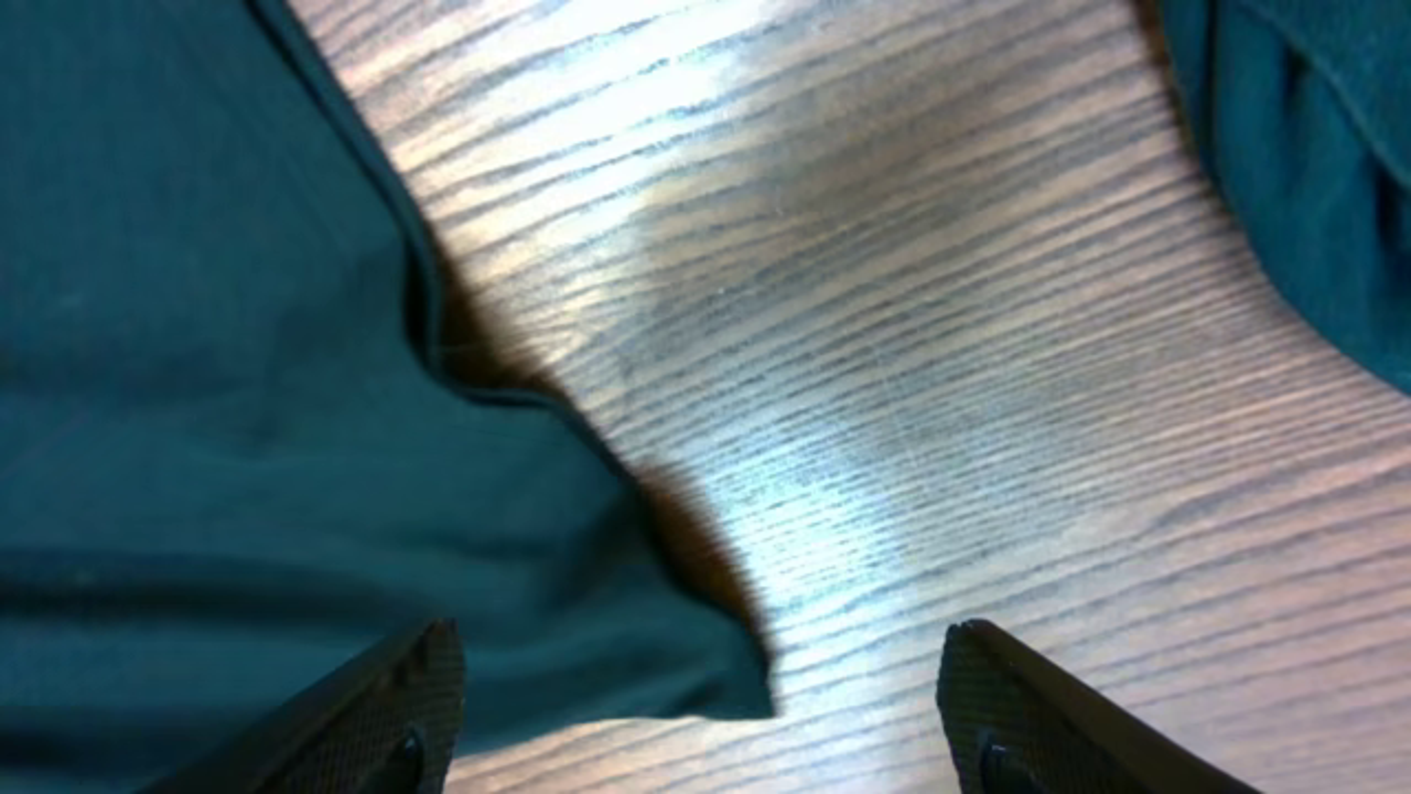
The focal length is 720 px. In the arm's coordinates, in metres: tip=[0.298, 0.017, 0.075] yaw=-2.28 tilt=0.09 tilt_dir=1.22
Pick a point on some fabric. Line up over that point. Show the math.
Fabric: at (276, 499)
Going straight down, the gripper lands at: (730, 385)
Gap right in the picture: about -0.123 m
Gap up in the picture: about -0.040 m
Picture right, in the arm's axes = (cos(yaw), sin(yaw)) = (cos(-2.28), sin(-2.28)) = (-0.651, -0.759)
Picture up, in the arm's axes = (-sin(yaw), cos(yaw)) = (0.759, -0.651)
Move = gap right * picture right + gap up * picture up = -0.123 * (-0.651, -0.759) + (-0.040) * (0.759, -0.651) = (0.050, 0.119) m
Target = tip + move = (0.298, 0.017) + (0.050, 0.119) = (0.348, 0.136) m
Distance to move = sqrt(0.050^2 + 0.119^2) = 0.129 m
Lined up before the move (within 0.02 m)? 0.129 >= 0.02, so no
